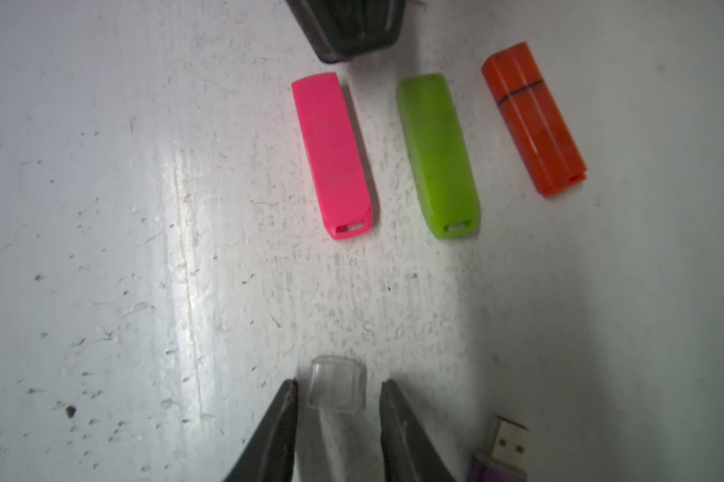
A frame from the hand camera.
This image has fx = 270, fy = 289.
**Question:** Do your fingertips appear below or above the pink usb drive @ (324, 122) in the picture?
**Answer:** The fingertips appear below the pink usb drive @ (324, 122) in the picture.

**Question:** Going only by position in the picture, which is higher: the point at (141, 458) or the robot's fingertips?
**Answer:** In the picture, the robot's fingertips appear higher than the point at (141, 458).

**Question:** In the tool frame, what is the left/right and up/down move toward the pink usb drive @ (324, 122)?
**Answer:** Left 1 centimetre, up 8 centimetres.

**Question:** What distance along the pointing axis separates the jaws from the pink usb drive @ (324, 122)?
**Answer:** 4 centimetres.

